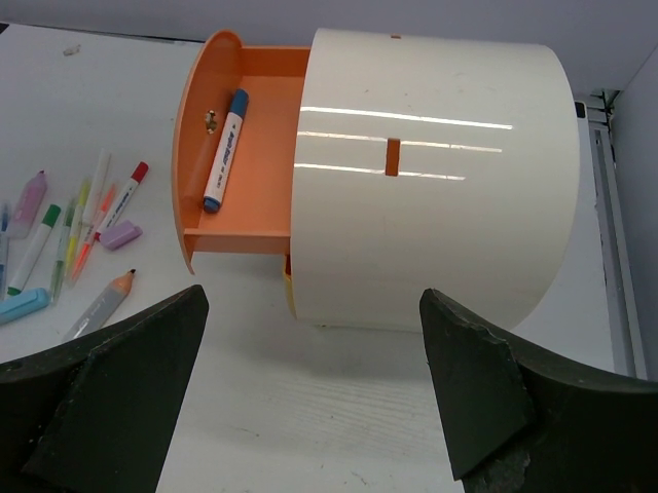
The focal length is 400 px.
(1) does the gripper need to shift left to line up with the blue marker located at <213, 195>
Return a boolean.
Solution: true
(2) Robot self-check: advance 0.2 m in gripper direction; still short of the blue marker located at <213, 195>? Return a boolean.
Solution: false
